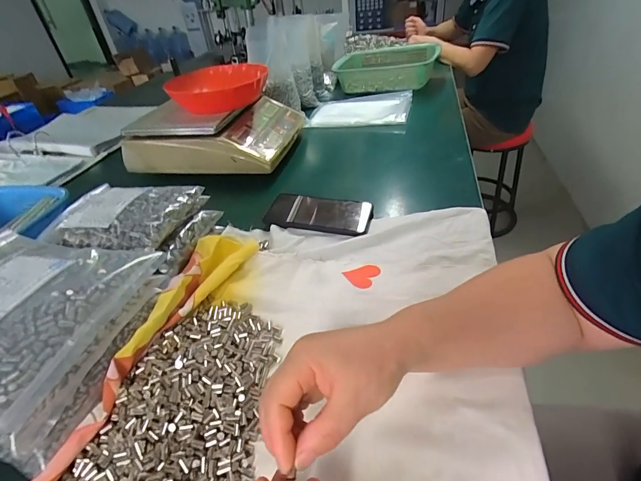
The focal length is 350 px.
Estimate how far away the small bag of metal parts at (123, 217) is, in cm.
46.3
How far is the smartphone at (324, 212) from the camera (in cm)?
54.1
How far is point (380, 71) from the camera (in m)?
1.011
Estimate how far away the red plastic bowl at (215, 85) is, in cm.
73.5
